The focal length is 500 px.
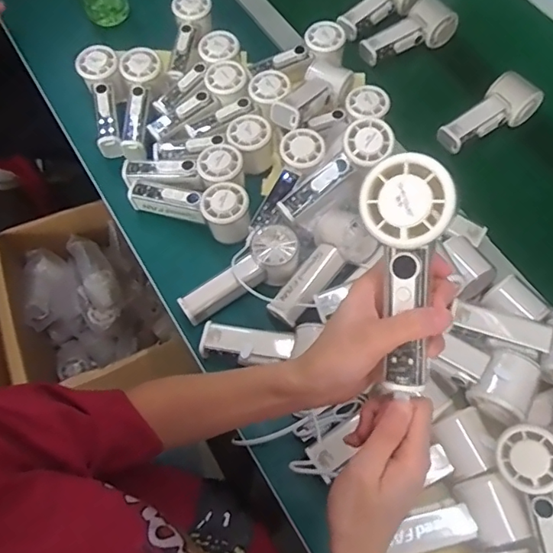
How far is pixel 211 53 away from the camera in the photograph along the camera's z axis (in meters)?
0.711

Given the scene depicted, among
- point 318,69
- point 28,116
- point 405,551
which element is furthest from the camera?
point 28,116

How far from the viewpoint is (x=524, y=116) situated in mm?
735

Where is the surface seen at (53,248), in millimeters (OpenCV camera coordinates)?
(-468, -59, 1060)

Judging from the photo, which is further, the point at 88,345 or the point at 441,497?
the point at 88,345

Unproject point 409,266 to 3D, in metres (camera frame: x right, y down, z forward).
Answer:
(0.084, -0.007, 0.321)

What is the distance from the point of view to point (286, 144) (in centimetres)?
63.7

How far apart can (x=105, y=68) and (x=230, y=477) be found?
609 mm

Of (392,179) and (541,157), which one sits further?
(541,157)

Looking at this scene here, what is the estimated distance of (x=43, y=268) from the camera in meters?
1.040

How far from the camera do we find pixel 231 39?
71.8cm

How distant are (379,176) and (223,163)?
1.107 ft

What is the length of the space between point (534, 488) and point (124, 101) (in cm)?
66.8

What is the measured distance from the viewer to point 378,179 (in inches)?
12.53

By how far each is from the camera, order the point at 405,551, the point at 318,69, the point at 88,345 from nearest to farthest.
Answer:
the point at 405,551
the point at 318,69
the point at 88,345

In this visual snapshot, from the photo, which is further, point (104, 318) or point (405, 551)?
point (104, 318)

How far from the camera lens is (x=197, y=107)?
687 millimetres

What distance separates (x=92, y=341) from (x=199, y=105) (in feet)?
2.014

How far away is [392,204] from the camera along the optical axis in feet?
1.021

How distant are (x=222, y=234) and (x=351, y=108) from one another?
0.243 meters

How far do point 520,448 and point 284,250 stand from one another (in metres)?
0.305

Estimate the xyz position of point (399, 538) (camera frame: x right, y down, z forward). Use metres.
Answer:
(0.114, 0.243, 0.467)

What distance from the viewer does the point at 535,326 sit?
0.517m
